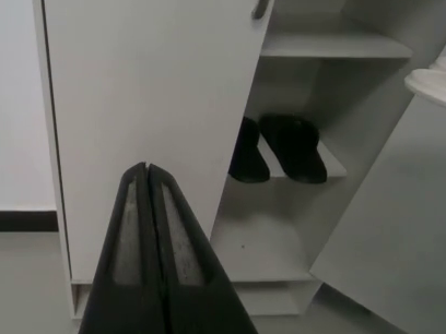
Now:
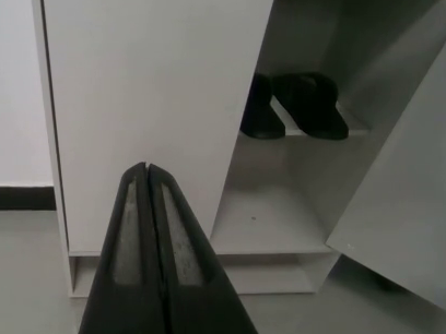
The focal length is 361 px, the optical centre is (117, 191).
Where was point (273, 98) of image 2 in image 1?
[261, 140]
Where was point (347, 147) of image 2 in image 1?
[327, 188]
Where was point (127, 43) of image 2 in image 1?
[126, 111]
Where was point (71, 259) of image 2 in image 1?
[73, 284]
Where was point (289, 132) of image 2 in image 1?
[273, 174]
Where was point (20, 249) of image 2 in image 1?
[24, 271]
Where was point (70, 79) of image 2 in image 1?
[75, 140]
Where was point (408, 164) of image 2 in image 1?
[379, 208]
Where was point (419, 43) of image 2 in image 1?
[388, 102]
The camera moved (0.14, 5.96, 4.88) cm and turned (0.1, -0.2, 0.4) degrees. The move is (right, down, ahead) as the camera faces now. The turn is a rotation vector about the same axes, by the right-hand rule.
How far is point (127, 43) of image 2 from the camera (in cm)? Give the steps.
Match in image 1: (126, 111)
Lens distortion: small
Corrected for the turn = (126, 111) rotated by (-0.1, 0.2, -0.4) degrees = (127, 112)
Shift in y = 112 - 43 = 69 px
Pixels from centre = 112 - 191 = -79 px
Depth = (focal length * move down - pixels from centre * move ahead) / shift = (361 * 5.96 - (-79) * 4.88) / 69 = (2151.56 - (-385.52)) / 69 = 2537.08 / 69 = 36.8 cm
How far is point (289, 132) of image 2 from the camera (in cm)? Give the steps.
Match in image 1: (273, 174)
Lens distortion: small
Corrected for the turn = (273, 174) rotated by (-0.1, 0.2, -0.4) degrees = (274, 174)
Shift in y = 174 - 132 = 42 px
Pixels from centre = 174 - 191 = -17 px
Depth = (focal length * move down - pixels from centre * move ahead) / shift = (361 * 5.96 - (-17) * 4.88) / 42 = (2151.56 - (-82.96)) / 42 = 2234.52 / 42 = 53.2 cm
